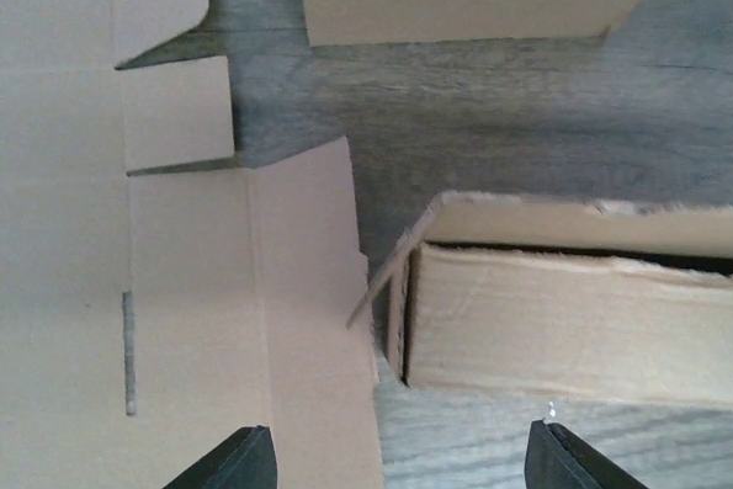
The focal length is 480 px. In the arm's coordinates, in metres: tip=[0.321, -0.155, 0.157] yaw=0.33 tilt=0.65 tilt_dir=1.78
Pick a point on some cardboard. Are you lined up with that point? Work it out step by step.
Cardboard: pixel (349, 9)
Going straight down, the gripper lands at: (378, 416)
Error right in the picture ~ -0.014 m
Error up in the picture ~ 0.202 m
Picture right, in the arm's axes = (cos(yaw), sin(yaw)) = (cos(0.33), sin(0.33)) = (0.946, 0.324)
Picture up, in the arm's axes = (-sin(yaw), cos(yaw)) = (-0.324, 0.946)
Move = error right * picture right + error up * picture up = -0.014 * (0.946, 0.324) + 0.202 * (-0.324, 0.946) = (-0.079, 0.187) m
Goal = tip + move = (0.321, -0.155) + (-0.079, 0.187) = (0.242, 0.032) m
Distance to move = sqrt((-0.079)**2 + 0.187**2) = 0.203 m
Lined up (within 0.02 m)? 0.203 >= 0.02, so no
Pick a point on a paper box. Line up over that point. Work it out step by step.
Paper box: pixel (604, 301)
Going straight down, the gripper lands at: (378, 416)
Error right in the picture ~ 0.073 m
Error up in the picture ~ 0.040 m
Picture right, in the arm's axes = (cos(yaw), sin(yaw)) = (cos(0.33), sin(0.33)) = (0.946, 0.324)
Picture up, in the arm's axes = (-sin(yaw), cos(yaw)) = (-0.324, 0.946)
Move = error right * picture right + error up * picture up = 0.073 * (0.946, 0.324) + 0.040 * (-0.324, 0.946) = (0.056, 0.061) m
Goal = tip + move = (0.321, -0.155) + (0.056, 0.061) = (0.377, -0.094) m
Distance to move = sqrt(0.056**2 + 0.061**2) = 0.083 m
Lined up before the move (within 0.02 m)? 0.083 >= 0.02, so no
